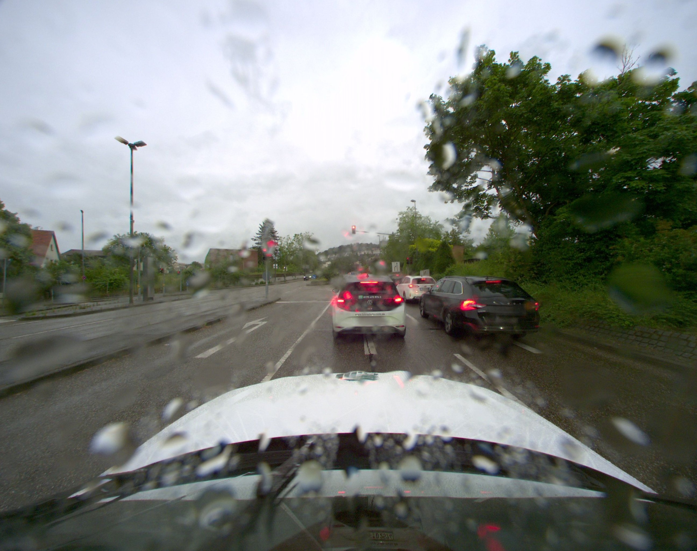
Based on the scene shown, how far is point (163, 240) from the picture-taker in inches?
2950

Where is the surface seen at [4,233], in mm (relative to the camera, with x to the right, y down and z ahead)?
(-36456, -4122, 27291)

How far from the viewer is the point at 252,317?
31.8 feet

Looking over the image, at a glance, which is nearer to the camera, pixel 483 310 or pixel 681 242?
pixel 483 310

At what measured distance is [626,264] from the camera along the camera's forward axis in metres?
6.92

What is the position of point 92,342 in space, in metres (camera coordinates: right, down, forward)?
(-5.73, 1.48, 5.73)

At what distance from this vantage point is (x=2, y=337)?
7.40 m

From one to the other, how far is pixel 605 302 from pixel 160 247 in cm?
8849

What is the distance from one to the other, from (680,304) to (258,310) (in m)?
12.8

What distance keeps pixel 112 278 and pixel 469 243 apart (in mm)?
78487

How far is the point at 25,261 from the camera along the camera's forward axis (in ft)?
88.7

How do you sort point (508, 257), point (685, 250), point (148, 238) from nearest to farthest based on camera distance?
point (685, 250) → point (508, 257) → point (148, 238)

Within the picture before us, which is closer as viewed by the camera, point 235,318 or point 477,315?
point 477,315

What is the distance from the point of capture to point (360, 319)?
19.0ft

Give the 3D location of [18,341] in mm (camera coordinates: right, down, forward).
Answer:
(-8765, 1753, 6831)

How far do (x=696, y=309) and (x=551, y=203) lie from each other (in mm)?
5789

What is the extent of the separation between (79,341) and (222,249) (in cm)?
7577

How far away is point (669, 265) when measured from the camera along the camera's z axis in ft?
20.3

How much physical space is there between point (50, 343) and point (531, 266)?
49.4 feet

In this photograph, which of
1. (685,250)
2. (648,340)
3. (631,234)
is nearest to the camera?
(648,340)

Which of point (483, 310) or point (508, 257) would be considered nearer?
point (483, 310)

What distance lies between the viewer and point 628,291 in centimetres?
677

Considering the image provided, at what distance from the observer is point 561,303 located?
293 inches
